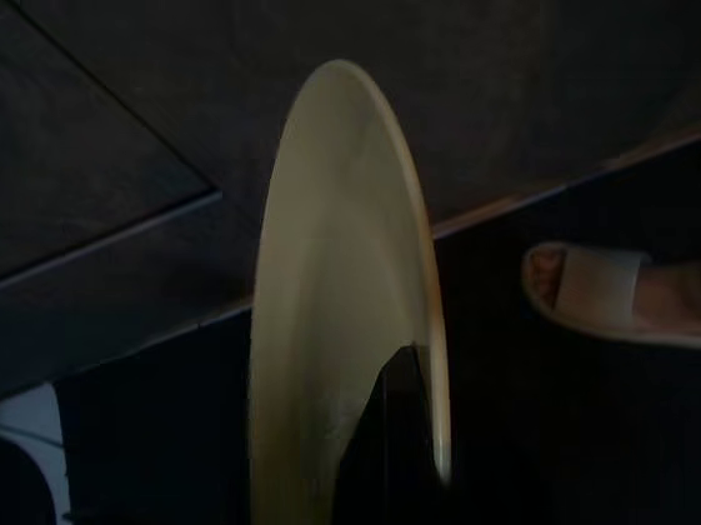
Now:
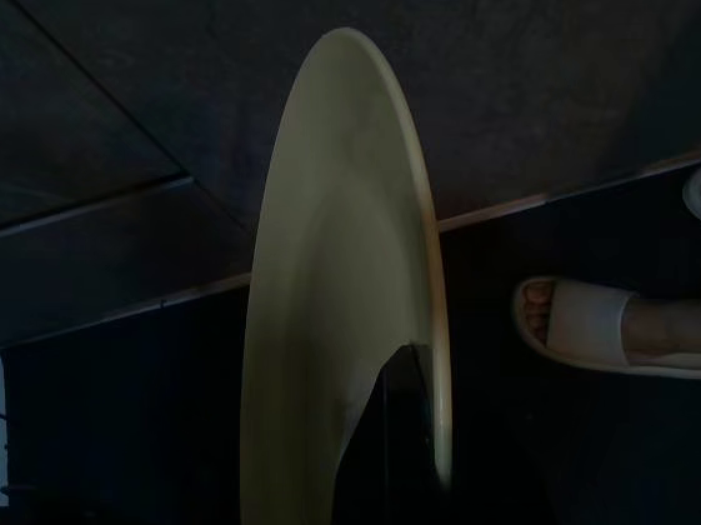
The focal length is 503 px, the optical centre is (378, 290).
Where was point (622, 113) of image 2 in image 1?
[636, 87]
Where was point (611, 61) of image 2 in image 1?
[620, 36]
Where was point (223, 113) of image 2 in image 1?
[247, 127]
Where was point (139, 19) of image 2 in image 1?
[165, 45]
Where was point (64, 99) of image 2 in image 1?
[101, 129]
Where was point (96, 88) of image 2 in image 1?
[130, 115]
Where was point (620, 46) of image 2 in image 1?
[628, 20]
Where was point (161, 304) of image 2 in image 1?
[199, 324]
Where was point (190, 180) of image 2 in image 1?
[219, 195]
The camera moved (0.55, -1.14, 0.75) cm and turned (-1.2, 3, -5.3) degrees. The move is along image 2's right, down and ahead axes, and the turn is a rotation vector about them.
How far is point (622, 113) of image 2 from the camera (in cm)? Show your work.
In image 1: (636, 87)
Lens distortion: small
With the camera's turn undone = (636, 87) rotated by (1.2, -3, 5.3) degrees = (623, 103)
Disparity in y = 103 - 113 = -10 px
Pixels from centre = 103 - 290 = -187 px
Depth = (focal length × move down - pixels from centre × move ahead) / disparity = (503 × (-1.14) - (-187) × 0.75) / (-10) = (-573.42 - (-140.25)) / (-10) = -433.17 / (-10) = 43.3 cm
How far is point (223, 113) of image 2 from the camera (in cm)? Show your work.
In image 1: (247, 127)
Lens distortion: small
With the camera's turn undone = (247, 127) rotated by (1.2, -3, 5.3) degrees = (234, 100)
Disparity in y = 100 - 113 = -13 px
Pixels from centre = 100 - 290 = -190 px
Depth = (focal length × move down - pixels from centre × move ahead) / disparity = (503 × (-1.14) - (-190) × 0.75) / (-13) = (-573.42 - (-142.5)) / (-13) = -430.92 / (-13) = 33.1 cm
